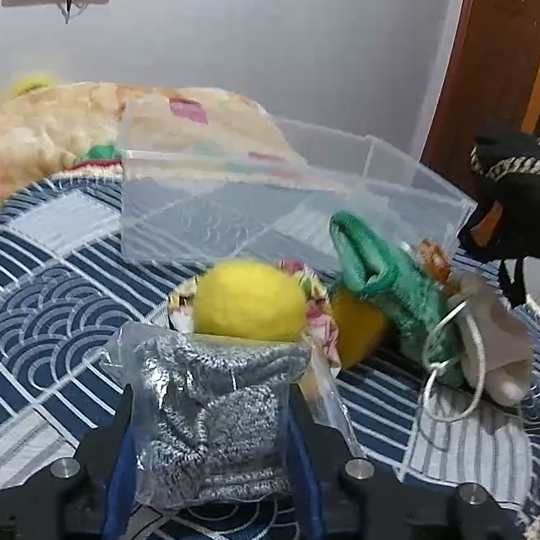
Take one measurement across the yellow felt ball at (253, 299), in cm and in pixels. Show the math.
Physical size: about 4.7 cm
Edge pixels: (195, 293), (305, 306)
Size in the image = sqrt((305 - 195)^2 + (306 - 293)^2) = 111 px
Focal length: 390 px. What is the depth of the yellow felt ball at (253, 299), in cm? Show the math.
Distance = focal length * physical size / size in the image = 390 * 4.7 / 111 = 16.5 cm
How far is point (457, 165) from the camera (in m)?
1.834
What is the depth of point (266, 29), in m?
1.406
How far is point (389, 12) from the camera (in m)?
1.478
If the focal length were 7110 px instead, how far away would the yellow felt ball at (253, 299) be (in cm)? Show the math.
Distance = focal length * physical size / size in the image = 7110 * 4.7 / 111 = 301.1 cm
